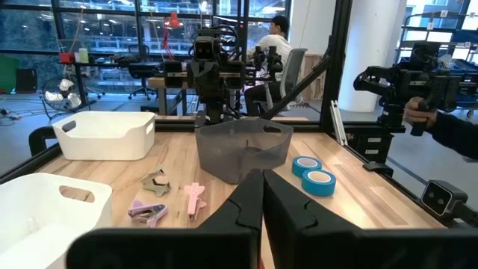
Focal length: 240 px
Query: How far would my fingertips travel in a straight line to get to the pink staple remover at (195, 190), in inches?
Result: 11.3
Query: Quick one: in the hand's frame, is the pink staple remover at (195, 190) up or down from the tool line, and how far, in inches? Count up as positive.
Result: -6.0
